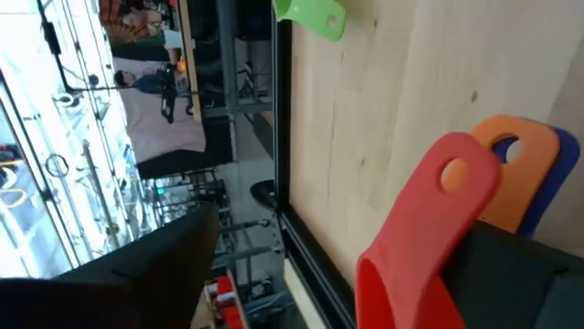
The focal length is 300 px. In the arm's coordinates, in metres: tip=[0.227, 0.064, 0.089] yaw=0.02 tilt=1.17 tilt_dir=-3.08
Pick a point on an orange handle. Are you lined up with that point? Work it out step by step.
Orange handle: at (520, 174)
Going straight down, the gripper lands at: (507, 173)
Gap right in the picture ~ 0.031 m
Gap up in the picture ~ 0.020 m
Picture right, in the arm's axes = (cos(yaw), sin(yaw)) = (cos(0.02), sin(0.02)) = (1.000, 0.020)
Picture up, in the arm's axes = (-sin(yaw), cos(yaw)) = (-0.020, 1.000)
Move = gap right * picture right + gap up * picture up = 0.031 * (1.000, 0.020) + 0.020 * (-0.020, 1.000) = (0.031, 0.021) m
Goal = tip + move = (0.227, 0.064) + (0.031, 0.021) = (0.258, 0.085) m
Distance to move = sqrt(0.031**2 + 0.021**2) = 0.037 m
Lined up (within 0.02 m)? 0.037 >= 0.02, so no
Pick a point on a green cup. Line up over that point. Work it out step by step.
Green cup: at (315, 17)
Going straight down, the gripper lands at: (507, 173)
Gap right in the picture ~ -0.165 m
Gap up in the picture ~ 0.082 m
Picture right, in the arm's axes = (cos(yaw), sin(yaw)) = (cos(0.02), sin(0.02)) = (1.000, 0.020)
Picture up, in the arm's axes = (-sin(yaw), cos(yaw)) = (-0.020, 1.000)
Move = gap right * picture right + gap up * picture up = -0.165 * (1.000, 0.020) + 0.082 * (-0.020, 1.000) = (-0.167, 0.079) m
Goal = tip + move = (0.227, 0.064) + (-0.167, 0.079) = (0.060, 0.143) m
Distance to move = sqrt((-0.167)**2 + 0.079**2) = 0.185 m
Lined up before moving (within 0.02 m)? 0.185 >= 0.02, so no
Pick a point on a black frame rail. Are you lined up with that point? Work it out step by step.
Black frame rail: at (284, 137)
Going straight down, the gripper lands at: (507, 173)
Gap right in the picture ~ -0.300 m
Gap up in the picture ~ -0.061 m (as if seen from straight overhead; perspective puts the point's pixel above the landing spot)
Picture right, in the arm's axes = (cos(yaw), sin(yaw)) = (cos(0.02), sin(0.02)) = (1.000, 0.020)
Picture up, in the arm's axes = (-sin(yaw), cos(yaw)) = (-0.020, 1.000)
Move = gap right * picture right + gap up * picture up = -0.300 * (1.000, 0.020) + (-0.061) * (-0.020, 1.000) = (-0.299, -0.067) m
Goal = tip + move = (0.227, 0.064) + (-0.299, -0.067) = (-0.072, -0.003) m
Distance to move = sqrt((-0.299)**2 + (-0.067)**2) = 0.306 m
Lined up (within 0.02 m)? 0.306 >= 0.02, so no
